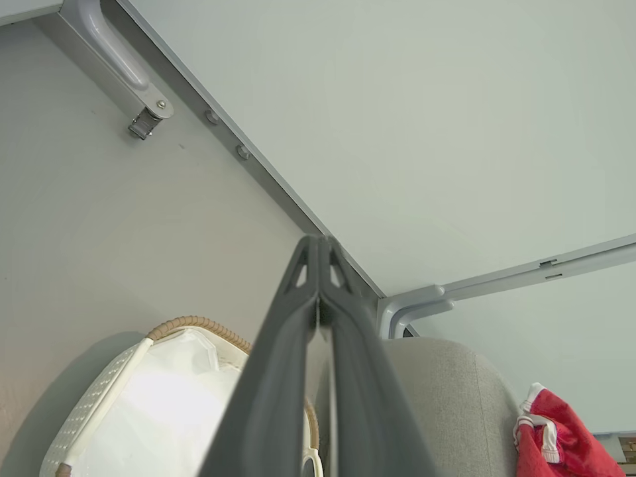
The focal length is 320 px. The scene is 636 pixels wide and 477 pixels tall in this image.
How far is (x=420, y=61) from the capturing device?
0.553 m

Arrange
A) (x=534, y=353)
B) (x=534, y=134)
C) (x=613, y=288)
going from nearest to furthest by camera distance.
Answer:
(x=534, y=134), (x=613, y=288), (x=534, y=353)

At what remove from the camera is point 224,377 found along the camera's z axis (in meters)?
0.457

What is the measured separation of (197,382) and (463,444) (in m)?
0.416

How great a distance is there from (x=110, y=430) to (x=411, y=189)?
662 millimetres

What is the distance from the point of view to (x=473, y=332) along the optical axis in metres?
0.980

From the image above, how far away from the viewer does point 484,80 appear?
548mm

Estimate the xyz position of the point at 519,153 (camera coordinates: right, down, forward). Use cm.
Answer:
(37.7, -16.0, 61.0)

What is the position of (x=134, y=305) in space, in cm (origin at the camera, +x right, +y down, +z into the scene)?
(-28.5, 10.4, 48.4)

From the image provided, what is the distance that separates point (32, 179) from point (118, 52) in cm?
24.9

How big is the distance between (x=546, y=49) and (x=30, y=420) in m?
0.867

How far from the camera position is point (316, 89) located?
621 mm

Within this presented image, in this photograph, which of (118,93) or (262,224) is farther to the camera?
(262,224)

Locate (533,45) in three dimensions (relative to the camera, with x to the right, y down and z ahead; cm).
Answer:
(33.1, -29.7, 49.7)

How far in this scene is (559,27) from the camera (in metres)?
0.474

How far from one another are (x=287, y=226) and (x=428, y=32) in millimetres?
518

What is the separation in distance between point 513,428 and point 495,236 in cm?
39.9

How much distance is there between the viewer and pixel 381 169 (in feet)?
2.298

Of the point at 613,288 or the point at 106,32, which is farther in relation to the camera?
the point at 613,288

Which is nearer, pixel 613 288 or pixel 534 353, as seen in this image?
pixel 613 288

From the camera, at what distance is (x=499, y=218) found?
711 mm

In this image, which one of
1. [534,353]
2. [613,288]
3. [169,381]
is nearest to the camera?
[169,381]

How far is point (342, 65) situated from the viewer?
1.922 feet
